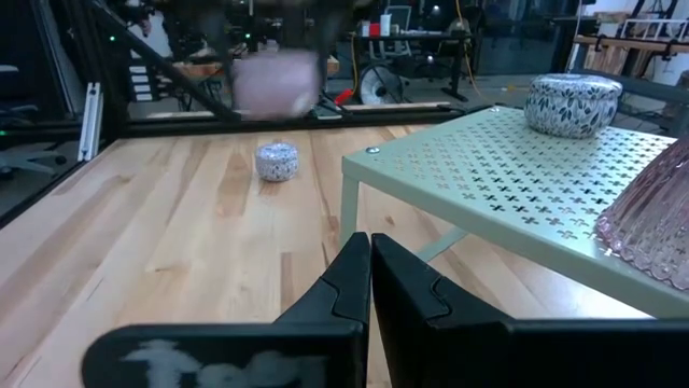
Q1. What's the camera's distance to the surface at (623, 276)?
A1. 129 millimeters

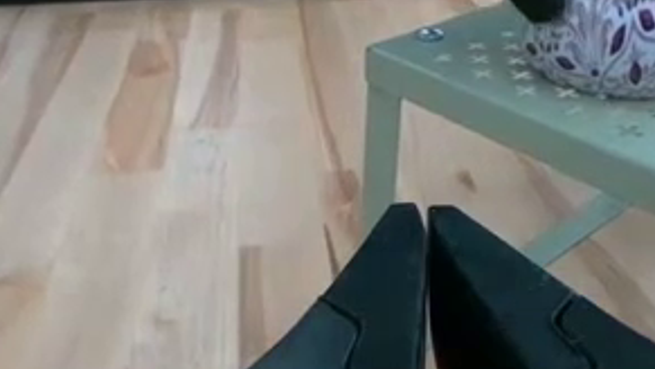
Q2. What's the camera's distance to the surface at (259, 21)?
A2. 647 millimeters

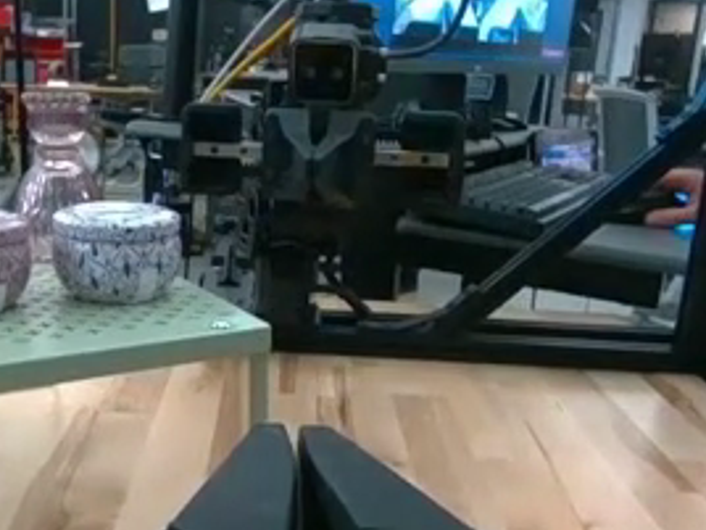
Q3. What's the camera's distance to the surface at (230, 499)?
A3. 80 millimeters

